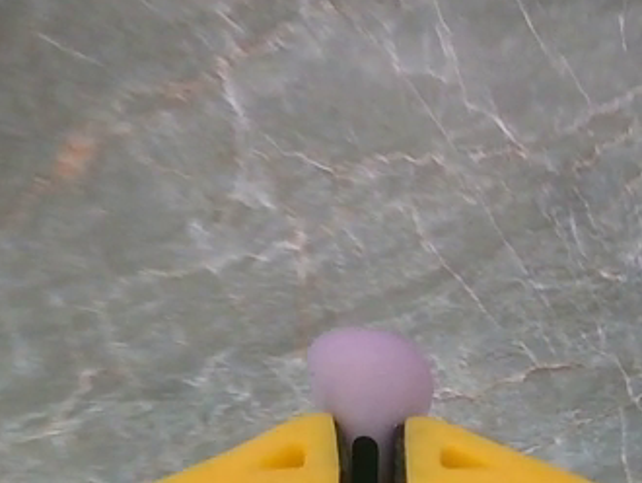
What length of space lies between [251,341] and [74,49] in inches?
4.52

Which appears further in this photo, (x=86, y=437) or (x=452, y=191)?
(x=86, y=437)

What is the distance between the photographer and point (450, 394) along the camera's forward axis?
22.4 centimetres

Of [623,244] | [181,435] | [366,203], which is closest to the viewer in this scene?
[623,244]

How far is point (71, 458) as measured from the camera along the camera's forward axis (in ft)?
0.875

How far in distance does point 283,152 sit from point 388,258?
46 millimetres

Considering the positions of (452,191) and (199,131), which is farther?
(199,131)

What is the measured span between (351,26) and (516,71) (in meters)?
0.052

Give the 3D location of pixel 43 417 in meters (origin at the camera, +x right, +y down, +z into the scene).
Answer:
(-0.093, 0.059, 0.270)

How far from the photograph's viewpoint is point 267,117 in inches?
9.33

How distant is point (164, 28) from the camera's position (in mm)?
247

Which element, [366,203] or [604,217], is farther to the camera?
[366,203]

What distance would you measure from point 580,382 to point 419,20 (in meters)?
0.114

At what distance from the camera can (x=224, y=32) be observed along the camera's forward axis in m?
0.240

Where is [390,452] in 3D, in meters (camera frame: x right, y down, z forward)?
(0.009, 0.026, 0.095)

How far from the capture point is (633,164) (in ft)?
0.666

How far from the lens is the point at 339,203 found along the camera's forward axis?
231mm

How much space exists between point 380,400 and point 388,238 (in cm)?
13.5

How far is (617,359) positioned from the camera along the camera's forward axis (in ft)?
0.682

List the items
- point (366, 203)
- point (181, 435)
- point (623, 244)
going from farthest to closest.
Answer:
point (181, 435) → point (366, 203) → point (623, 244)

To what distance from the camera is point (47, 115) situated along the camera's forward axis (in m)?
0.263

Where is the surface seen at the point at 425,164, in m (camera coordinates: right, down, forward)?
(0.031, -0.023, 0.222)
